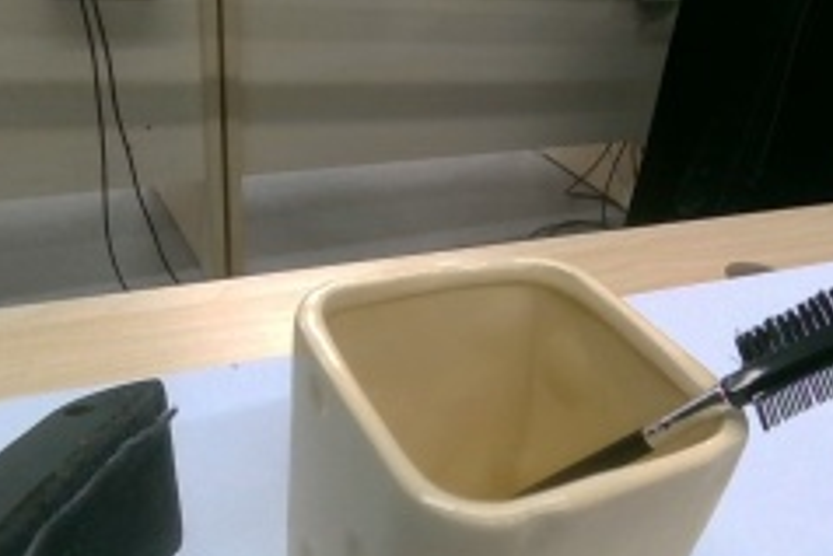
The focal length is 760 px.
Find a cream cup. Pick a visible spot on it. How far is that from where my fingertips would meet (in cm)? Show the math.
Where the fingertips would meet: pixel (515, 403), depth ~ 11.2 cm
Cream cup: pixel (498, 519), depth ~ 12.8 cm
Ahead = object depth - fingertip depth = 12.8 - 11.2 = 1.6 cm
Right of the fingertips ~ -0.1 cm
Down from the fingertips ~ 2.0 cm
Total distance = sqrt(ahead**2 + right**2 + down**2) = sqrt(1.6**2 + (-0.1)**2 + 2.0**2) = 2.6 cm
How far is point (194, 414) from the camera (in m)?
0.29
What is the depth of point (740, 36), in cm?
129.4
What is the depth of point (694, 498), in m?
0.15
